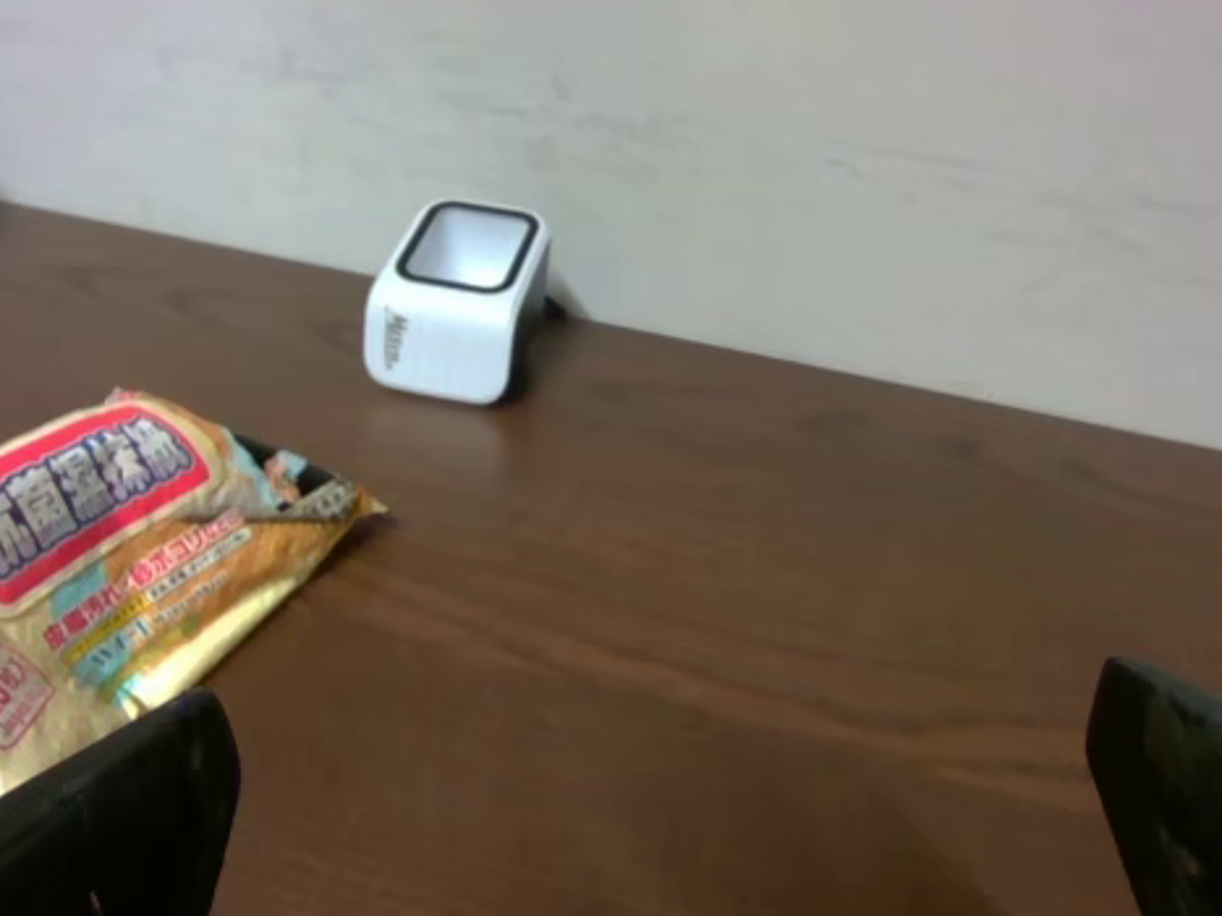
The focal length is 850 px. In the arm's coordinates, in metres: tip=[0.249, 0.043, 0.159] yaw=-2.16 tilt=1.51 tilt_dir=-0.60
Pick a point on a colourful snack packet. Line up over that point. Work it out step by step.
Colourful snack packet: at (61, 590)
Going straight down, the gripper lands: below the picture
Gap right in the picture ≈ -0.171 m
Gap up in the picture ≈ 0.142 m
Picture right, in the arm's axes = (cos(yaw), sin(yaw)) = (cos(-2.16), sin(-2.16)) = (-0.556, -0.831)
Picture up, in the arm's axes = (-sin(yaw), cos(yaw)) = (0.831, -0.556)
Move = gap right * picture right + gap up * picture up = -0.171 * (-0.556, -0.831) + 0.142 * (0.831, -0.556) = (0.213, 0.063) m
New position = tip + move = (0.249, 0.043) + (0.213, 0.063) = (0.462, 0.106) m
Distance to move = sqrt(0.213^2 + 0.063^2) = 0.222 m
Lined up to begin with (within 0.02 m)? 0.222 >= 0.02, so no
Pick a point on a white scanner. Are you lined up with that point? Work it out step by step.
White scanner: at (456, 304)
Going straight down, the gripper lands: below the picture
Gap right in the picture ≈ -0.094 m
Gap up in the picture ≈ 0.382 m
Picture right, in the arm's axes = (cos(yaw), sin(yaw)) = (cos(-2.16), sin(-2.16)) = (-0.556, -0.831)
Picture up, in the arm's axes = (-sin(yaw), cos(yaw)) = (0.831, -0.556)
Move = gap right * picture right + gap up * picture up = -0.094 * (-0.556, -0.831) + 0.382 * (0.831, -0.556) = (0.370, -0.134) m
New position = tip + move = (0.249, 0.043) + (0.370, -0.134) = (0.619, -0.091) m
Distance to move = sqrt(0.370^2 + (-0.134)^2) = 0.394 m
Lined up (within 0.02 m)? 0.394 >= 0.02, so no
